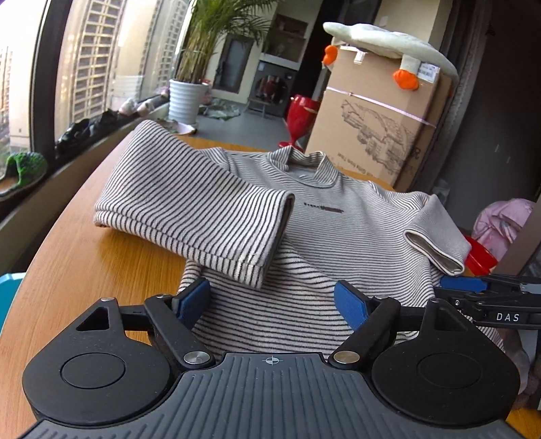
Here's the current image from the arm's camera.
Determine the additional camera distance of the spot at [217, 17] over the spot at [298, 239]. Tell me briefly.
1261 mm.

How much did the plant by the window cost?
I can't tell its price from the photo.

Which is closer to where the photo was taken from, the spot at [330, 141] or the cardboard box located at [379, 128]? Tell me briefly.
Closer: the cardboard box located at [379, 128]

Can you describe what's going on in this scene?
A dark grey striped garment is spread over a wooden table, with one part folded over at the left. Black gripper parts show at the bottom edge and another dark device reaches in from the right. Behind the table are a cardboard box with a white plush toy on top, a leafy plant in a white pot, and tall windows.

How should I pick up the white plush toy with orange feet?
Grip its soft body gently and lift it straight up, without pulling on the feet.

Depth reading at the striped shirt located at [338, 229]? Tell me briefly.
I'd say 273 mm.

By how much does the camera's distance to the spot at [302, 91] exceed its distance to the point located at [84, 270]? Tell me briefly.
Roughly 3503 mm farther from the camera.

